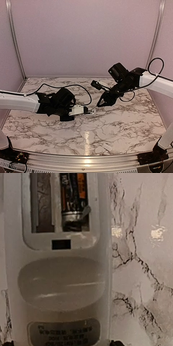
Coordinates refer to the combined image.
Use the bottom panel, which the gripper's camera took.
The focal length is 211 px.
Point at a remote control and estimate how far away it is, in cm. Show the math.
Position in the image: (58, 295)
Opposite edges: (4, 241), (111, 236)
Span in the image = sqrt((111 - 4)**2 + (241 - 236)**2) = 107 px
Actual span ~ 4.2 cm
Distance = focal length * actual span / span in the image = 211 * 4.2 / 107 = 8.3 cm
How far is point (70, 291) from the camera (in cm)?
7.7
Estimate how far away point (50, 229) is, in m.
0.078
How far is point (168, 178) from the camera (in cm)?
14.6
